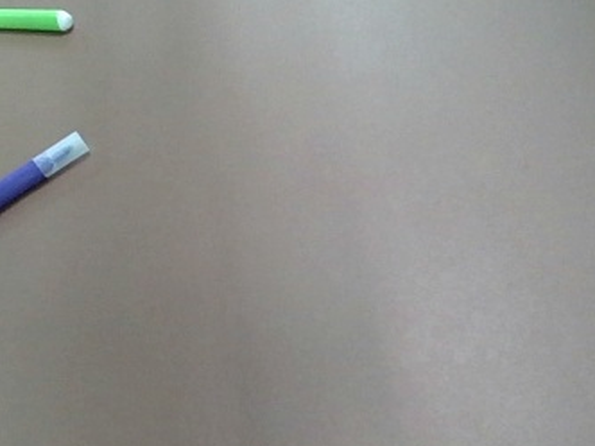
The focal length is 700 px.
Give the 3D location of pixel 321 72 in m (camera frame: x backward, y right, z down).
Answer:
(-0.481, 0.017, -0.100)

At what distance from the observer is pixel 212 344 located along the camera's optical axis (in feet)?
1.22

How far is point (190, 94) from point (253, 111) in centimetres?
5.6

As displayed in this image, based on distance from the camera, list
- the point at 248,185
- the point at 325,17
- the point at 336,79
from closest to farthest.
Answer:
1. the point at 248,185
2. the point at 336,79
3. the point at 325,17

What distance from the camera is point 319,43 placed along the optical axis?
49.9 cm

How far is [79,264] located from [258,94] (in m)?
0.17

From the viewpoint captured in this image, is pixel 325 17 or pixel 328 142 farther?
pixel 325 17

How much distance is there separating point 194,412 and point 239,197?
0.14 metres

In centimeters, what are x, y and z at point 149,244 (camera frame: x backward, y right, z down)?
(-42.6, -9.0, 1.4)

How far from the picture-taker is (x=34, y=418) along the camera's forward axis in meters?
0.37

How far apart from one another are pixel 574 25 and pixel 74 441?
38.9 cm

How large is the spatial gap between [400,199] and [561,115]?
0.11 m

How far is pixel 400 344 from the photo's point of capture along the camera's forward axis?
1.129ft

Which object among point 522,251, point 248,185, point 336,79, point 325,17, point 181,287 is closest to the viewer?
point 522,251

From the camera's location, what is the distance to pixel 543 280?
346 millimetres

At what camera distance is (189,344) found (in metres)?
0.38

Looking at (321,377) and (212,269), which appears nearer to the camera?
(321,377)

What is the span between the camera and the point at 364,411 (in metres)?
0.33

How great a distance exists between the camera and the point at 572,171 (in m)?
0.38

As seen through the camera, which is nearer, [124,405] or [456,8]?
[124,405]

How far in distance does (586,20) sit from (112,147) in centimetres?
32.3

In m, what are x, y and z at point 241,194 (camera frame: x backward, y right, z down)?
(-0.432, -0.034, -0.017)

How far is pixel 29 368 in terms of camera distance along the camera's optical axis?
394 mm
